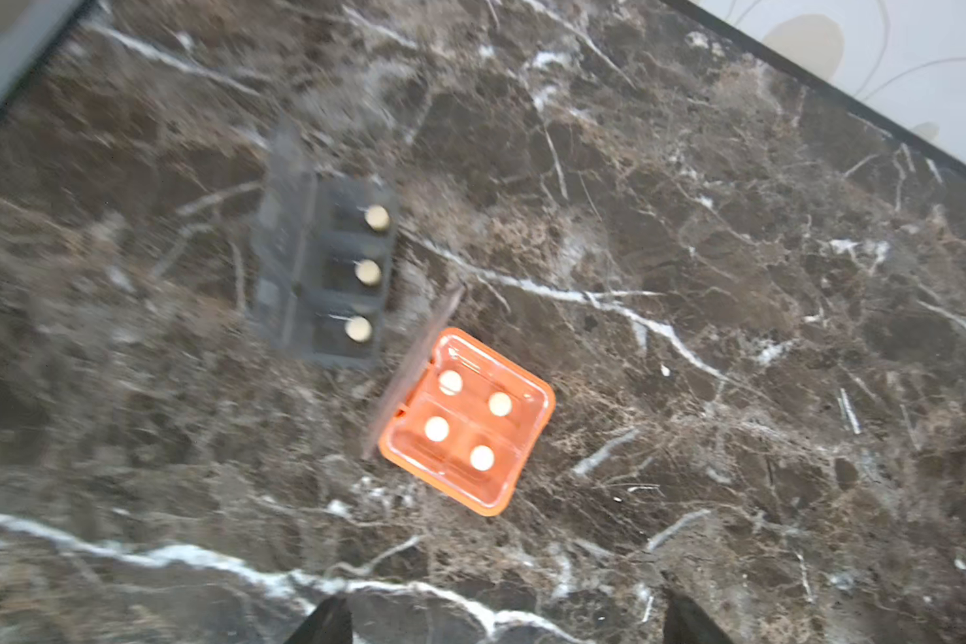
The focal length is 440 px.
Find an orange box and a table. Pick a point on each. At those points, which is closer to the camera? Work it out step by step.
Orange box: pixel (468, 420), depth ≈ 21.4 cm
Table: pixel (766, 390), depth ≈ 25.7 cm
Depths: 21.4 < 25.7
Closer to the camera: orange box
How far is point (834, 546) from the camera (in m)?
0.247
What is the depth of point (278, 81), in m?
0.243
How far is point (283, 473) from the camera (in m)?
0.211
